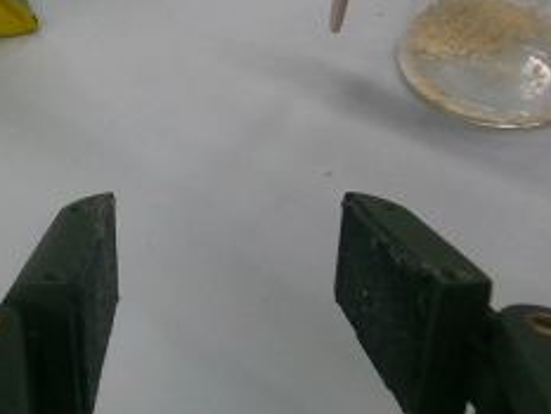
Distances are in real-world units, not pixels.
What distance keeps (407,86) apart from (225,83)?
0.08 m

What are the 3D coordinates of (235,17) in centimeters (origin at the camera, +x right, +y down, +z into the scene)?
(-2.1, -9.6, 26.0)

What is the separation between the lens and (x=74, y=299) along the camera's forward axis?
0.225 feet

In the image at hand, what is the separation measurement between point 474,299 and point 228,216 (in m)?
0.13

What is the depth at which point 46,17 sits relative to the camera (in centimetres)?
26.7

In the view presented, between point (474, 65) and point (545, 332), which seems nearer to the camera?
point (545, 332)

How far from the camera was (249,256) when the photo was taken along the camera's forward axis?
7.28 inches

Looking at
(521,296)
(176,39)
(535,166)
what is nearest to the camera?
(521,296)

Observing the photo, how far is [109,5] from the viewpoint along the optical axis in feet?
0.89

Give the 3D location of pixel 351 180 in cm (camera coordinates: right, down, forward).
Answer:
(2.8, -1.0, 20.3)

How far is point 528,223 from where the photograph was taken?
192mm

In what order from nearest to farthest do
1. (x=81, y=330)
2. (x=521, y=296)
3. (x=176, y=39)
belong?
(x=81, y=330)
(x=521, y=296)
(x=176, y=39)

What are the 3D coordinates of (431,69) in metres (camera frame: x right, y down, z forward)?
(0.062, -0.056, 0.224)

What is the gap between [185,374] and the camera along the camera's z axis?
0.16m

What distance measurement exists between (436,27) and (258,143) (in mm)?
80

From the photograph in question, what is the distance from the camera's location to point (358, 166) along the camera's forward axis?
20.7cm

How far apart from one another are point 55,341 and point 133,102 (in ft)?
0.58

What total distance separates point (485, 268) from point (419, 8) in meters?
0.10

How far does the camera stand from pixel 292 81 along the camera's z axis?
0.768ft

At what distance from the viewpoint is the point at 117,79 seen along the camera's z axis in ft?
0.78

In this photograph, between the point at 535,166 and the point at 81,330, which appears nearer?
the point at 81,330

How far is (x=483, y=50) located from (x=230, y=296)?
129 millimetres
